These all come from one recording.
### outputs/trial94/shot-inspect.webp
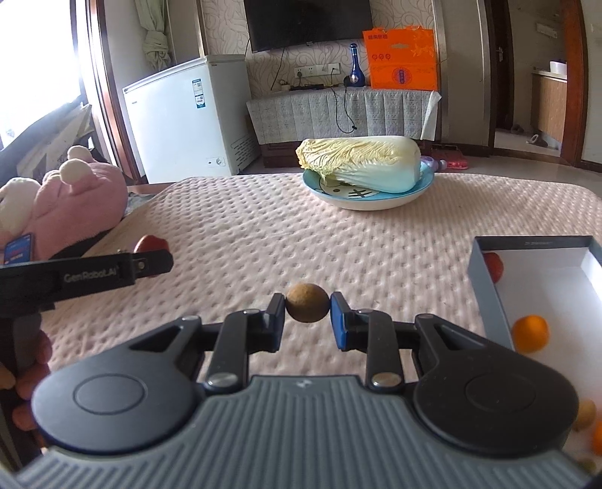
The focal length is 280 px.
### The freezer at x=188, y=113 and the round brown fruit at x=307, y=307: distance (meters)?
1.84 m

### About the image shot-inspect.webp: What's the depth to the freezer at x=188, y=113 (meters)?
1.60 m

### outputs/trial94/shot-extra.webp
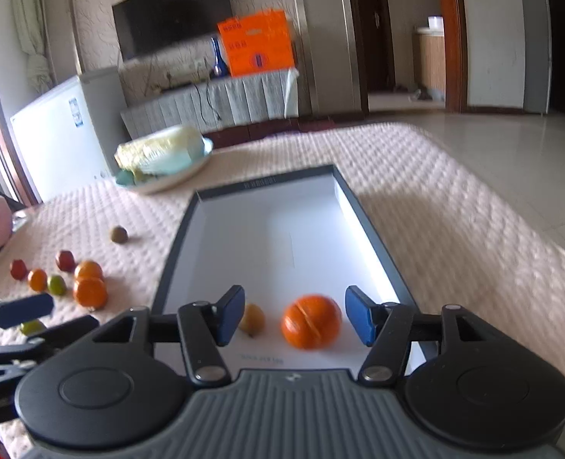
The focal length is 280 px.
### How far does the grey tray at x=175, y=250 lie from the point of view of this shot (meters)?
0.25 m

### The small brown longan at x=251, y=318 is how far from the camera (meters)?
0.19 m

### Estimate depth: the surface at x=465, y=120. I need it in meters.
1.93 m

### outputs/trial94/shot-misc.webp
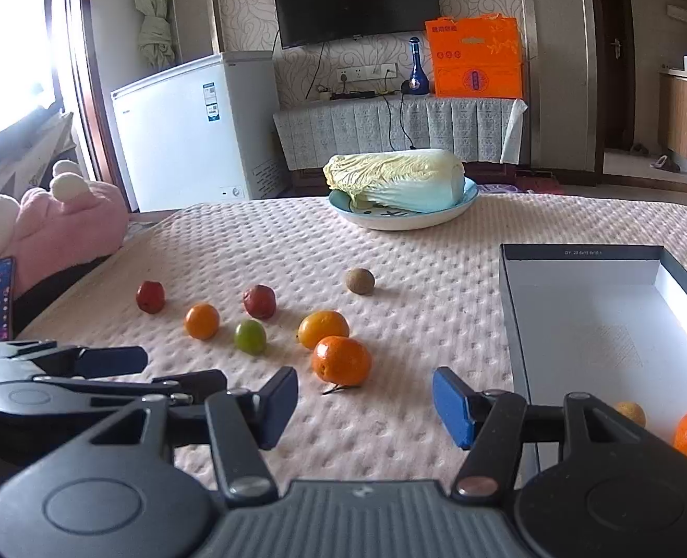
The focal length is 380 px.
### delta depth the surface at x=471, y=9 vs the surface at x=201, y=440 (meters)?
1.53 m

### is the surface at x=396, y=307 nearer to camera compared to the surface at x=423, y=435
no

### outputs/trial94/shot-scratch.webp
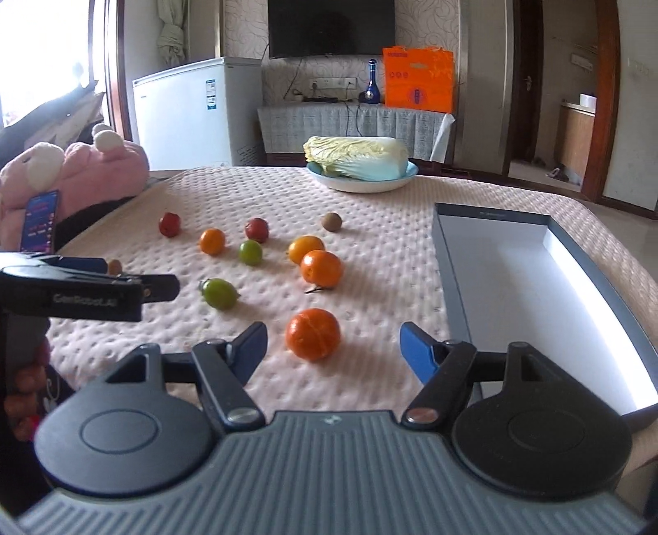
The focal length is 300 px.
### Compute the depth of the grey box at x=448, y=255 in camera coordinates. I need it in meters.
0.25 m

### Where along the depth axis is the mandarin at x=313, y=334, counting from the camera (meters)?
0.20 m

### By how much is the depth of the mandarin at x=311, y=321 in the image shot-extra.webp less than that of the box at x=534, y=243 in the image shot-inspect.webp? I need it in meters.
0.05 m

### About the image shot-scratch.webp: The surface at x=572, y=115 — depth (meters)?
2.24 m

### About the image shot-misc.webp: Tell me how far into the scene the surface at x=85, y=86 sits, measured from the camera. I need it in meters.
1.73 m

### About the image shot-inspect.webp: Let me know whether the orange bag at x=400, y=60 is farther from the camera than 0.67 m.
yes

